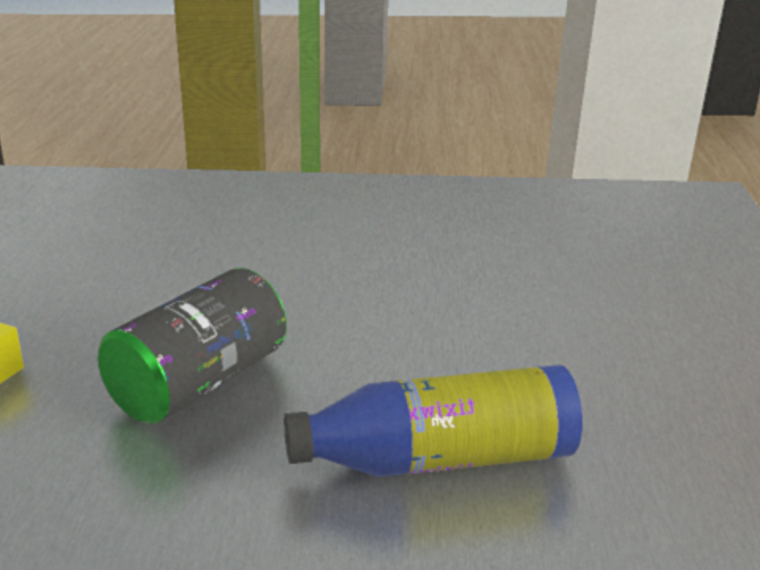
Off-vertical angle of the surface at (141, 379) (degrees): 0°
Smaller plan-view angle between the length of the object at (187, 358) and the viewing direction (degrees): 35°
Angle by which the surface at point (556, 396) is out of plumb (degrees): 54°
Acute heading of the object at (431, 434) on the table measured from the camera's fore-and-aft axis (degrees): 76°
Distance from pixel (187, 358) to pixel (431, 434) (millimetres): 163 millimetres
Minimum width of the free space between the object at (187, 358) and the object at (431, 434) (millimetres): 72 millimetres
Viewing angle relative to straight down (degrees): 63°
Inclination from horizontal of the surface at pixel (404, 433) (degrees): 62°
